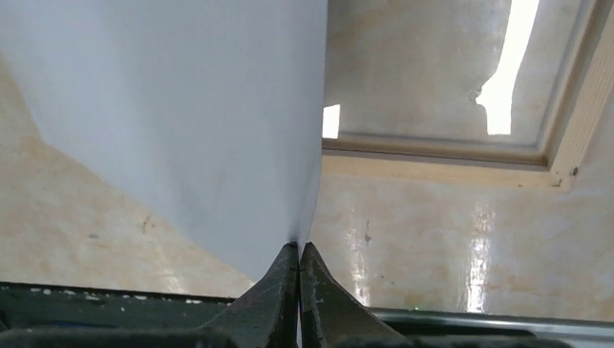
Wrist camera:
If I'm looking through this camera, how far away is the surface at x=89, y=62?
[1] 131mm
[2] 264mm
2
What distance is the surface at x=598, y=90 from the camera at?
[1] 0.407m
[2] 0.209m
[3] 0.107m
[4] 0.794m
2
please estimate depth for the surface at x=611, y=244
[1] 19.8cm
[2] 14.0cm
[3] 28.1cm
3
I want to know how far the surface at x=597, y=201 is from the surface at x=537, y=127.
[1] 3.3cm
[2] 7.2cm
2
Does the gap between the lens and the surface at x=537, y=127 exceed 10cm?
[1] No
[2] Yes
2
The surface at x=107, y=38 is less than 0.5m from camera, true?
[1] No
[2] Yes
2
